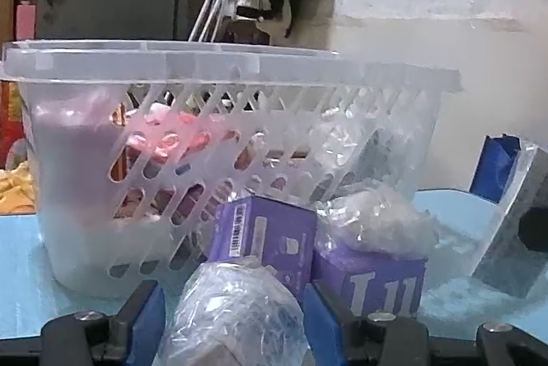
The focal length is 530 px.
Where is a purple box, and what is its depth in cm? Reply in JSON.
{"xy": [270, 231], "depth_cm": 24.7}
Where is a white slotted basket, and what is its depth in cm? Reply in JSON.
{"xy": [290, 124], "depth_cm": 27.7}
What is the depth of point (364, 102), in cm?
29.4
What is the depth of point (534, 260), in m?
0.199
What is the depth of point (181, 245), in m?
0.278
